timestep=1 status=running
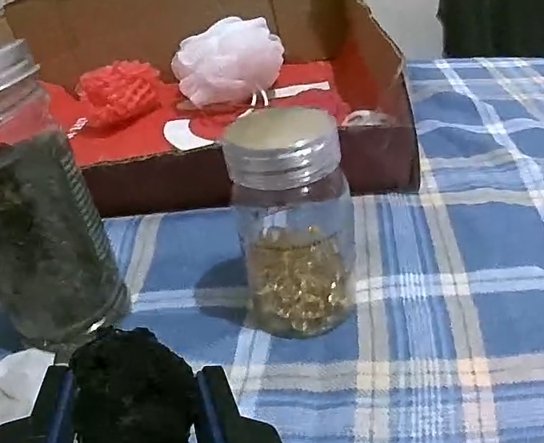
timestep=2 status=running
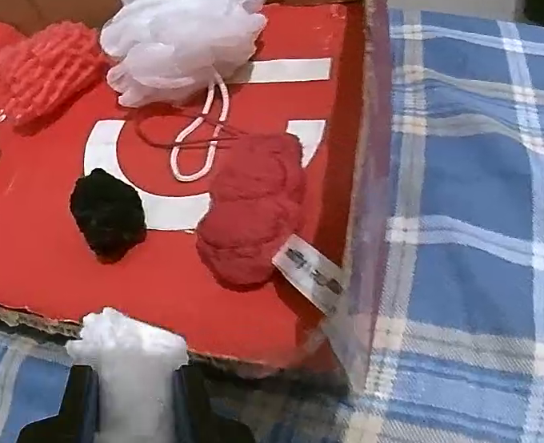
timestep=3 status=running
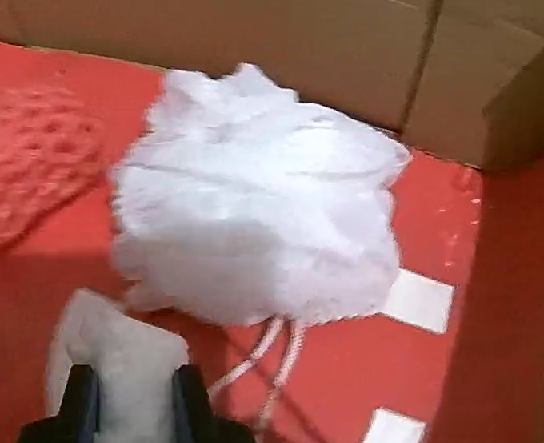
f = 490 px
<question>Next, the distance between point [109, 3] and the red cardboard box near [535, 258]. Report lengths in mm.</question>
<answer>Approximately 215 mm.</answer>
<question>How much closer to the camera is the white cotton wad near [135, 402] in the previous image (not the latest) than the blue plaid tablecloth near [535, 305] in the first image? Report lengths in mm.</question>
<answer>75 mm.</answer>
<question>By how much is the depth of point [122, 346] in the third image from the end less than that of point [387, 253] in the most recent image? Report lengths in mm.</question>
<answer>27 mm.</answer>
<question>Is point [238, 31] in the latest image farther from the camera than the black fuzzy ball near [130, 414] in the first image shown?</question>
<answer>Yes.</answer>
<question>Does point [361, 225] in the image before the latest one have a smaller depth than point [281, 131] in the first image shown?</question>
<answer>Yes.</answer>
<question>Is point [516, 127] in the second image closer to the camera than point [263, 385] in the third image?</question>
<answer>No.</answer>
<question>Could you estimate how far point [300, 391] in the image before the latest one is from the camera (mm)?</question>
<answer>Approximately 174 mm.</answer>
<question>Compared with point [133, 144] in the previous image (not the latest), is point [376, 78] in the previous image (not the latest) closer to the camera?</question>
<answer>Yes.</answer>
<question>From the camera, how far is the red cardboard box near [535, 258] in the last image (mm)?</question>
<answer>Approximately 176 mm.</answer>
